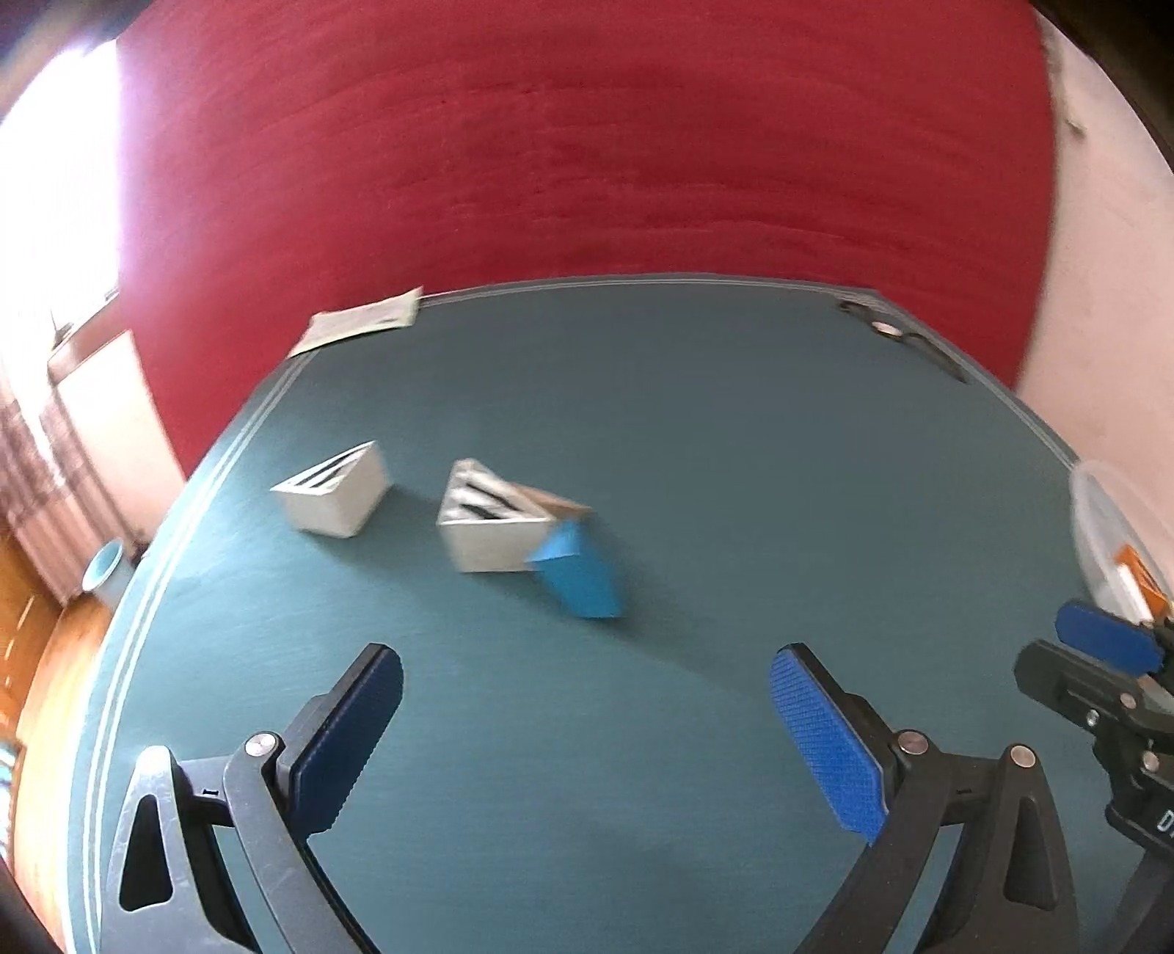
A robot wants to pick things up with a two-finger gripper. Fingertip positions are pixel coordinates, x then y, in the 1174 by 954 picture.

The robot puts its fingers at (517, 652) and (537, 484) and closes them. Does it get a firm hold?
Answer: Yes

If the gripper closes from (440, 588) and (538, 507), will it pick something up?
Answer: No

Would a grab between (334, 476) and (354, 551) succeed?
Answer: Yes

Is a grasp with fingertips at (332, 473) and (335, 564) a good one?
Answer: Yes

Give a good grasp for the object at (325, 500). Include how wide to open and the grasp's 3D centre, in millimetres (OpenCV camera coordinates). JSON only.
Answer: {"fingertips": [[275, 518], [397, 491]], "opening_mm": 77, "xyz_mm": [-136, -6, 211]}

